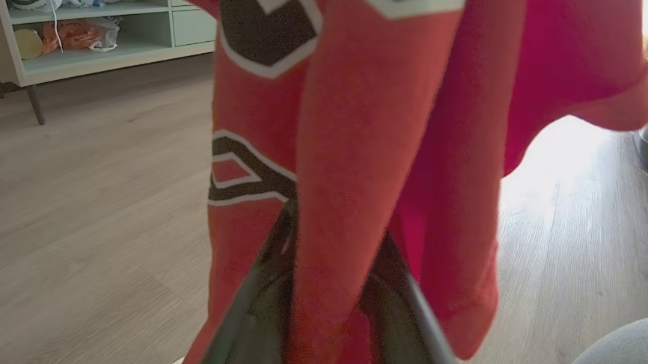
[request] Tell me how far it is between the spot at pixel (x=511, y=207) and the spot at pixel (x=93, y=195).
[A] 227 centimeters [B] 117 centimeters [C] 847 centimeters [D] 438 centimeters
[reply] B
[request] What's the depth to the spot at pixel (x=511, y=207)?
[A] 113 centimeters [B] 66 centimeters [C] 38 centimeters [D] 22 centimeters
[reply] A
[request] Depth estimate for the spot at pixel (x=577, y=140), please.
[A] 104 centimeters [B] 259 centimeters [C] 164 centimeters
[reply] C
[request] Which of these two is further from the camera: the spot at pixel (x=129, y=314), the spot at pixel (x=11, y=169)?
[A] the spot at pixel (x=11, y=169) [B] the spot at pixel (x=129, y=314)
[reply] A
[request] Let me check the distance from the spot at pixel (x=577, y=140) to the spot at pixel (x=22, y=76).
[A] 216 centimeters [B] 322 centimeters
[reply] A
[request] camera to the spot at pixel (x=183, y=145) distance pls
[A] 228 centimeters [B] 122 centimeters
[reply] B
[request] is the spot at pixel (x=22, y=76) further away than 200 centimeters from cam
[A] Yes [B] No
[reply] B
